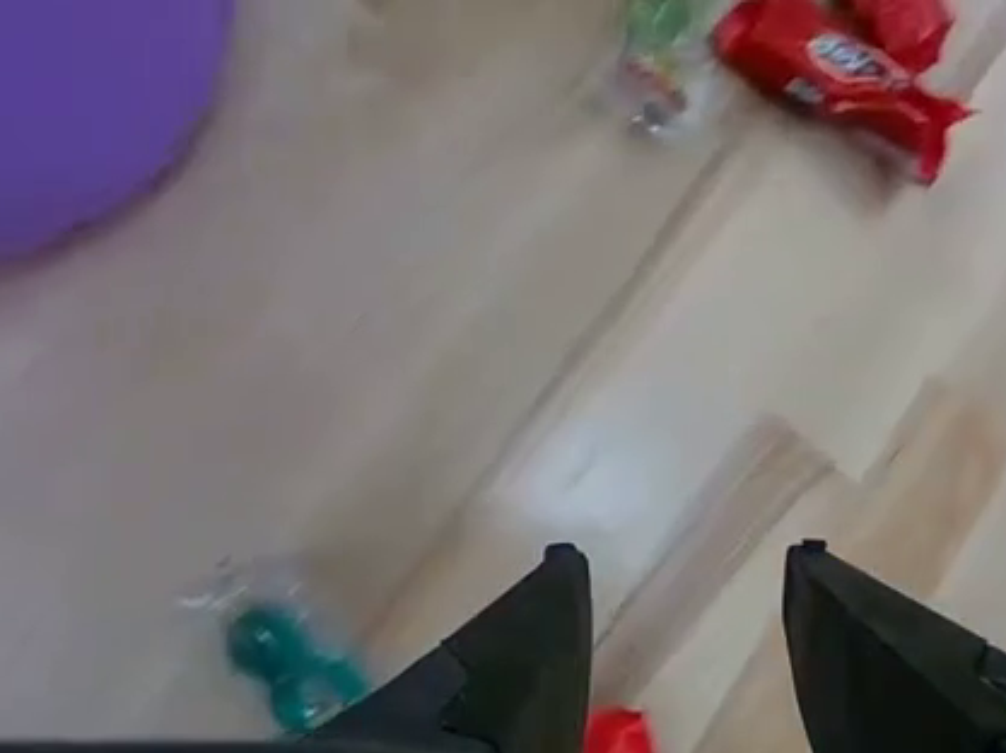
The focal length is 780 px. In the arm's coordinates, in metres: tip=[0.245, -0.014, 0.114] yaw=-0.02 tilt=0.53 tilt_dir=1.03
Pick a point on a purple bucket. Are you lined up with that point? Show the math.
Purple bucket: pixel (25, 104)
Where the gripper would land: (536, 552)
Offset right in the image ≈ -0.131 m
Offset up in the image ≈ 0.111 m
Image right, in the arm's axes = (cos(yaw), sin(yaw)) = (cos(-0.02), sin(-0.02)) = (1.000, -0.020)
Image up, in the arm's axes = (-sin(yaw), cos(yaw)) = (0.020, 1.000)
Move = offset right × image right + offset up × image up = -0.131 × (1.000, -0.020) + 0.111 × (0.020, 1.000) = (-0.129, 0.114) m
New position = tip + move = (0.245, -0.014) + (-0.129, 0.114) = (0.116, 0.100) m
Length of the move = √((-0.129)² + 0.114²) = 0.172 m
Lined up (within 0.02 m)? 0.172 ≥ 0.02, so no
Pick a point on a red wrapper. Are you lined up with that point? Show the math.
Red wrapper: pixel (792, 49)
Where the gripper would land: (536, 552)
Offset right in the image ≈ 0.078 m
Offset up in the image ≈ 0.160 m
Image right, in the arm's axes = (cos(yaw), sin(yaw)) = (cos(-0.02), sin(-0.02)) = (1.000, -0.020)
Image up, in the arm's axes = (-sin(yaw), cos(yaw)) = (0.020, 1.000)
Move = offset right × image right + offset up × image up = 0.078 × (1.000, -0.020) + 0.160 × (0.020, 1.000) = (0.081, 0.158) m
New position = tip + move = (0.245, -0.014) + (0.081, 0.158) = (0.326, 0.144) m
Length of the move = √(0.081² + 0.158²) = 0.178 m
Lined up (within 0.02 m)? 0.178 ≥ 0.02, so no
